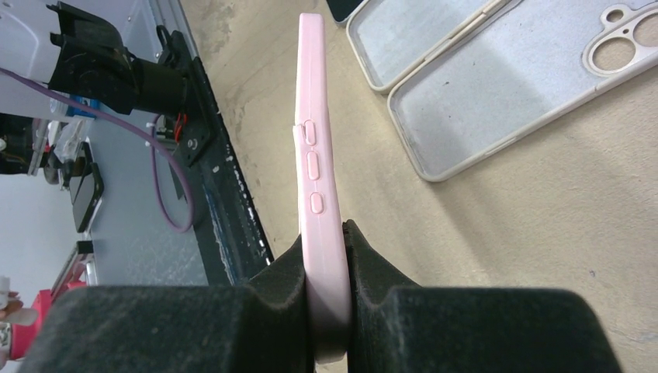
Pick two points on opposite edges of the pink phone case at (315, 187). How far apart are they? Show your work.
True span ≈ 1.1 cm
Edges: (298, 189), (335, 186)
Span in pixels = sqrt((335 - 298)^2 + (189 - 186)^2) = 37 px
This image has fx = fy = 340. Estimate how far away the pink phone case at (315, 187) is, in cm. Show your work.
Distance = focal length * true span / span in pixels = 340 * 1.1 / 37 = 10.1 cm
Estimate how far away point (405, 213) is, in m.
0.241
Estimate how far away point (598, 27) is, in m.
0.172
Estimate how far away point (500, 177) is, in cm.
20.0
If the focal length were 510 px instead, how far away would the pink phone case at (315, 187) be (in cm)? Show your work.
Distance = focal length * true span / span in pixels = 510 * 1.1 / 37 = 15.2 cm
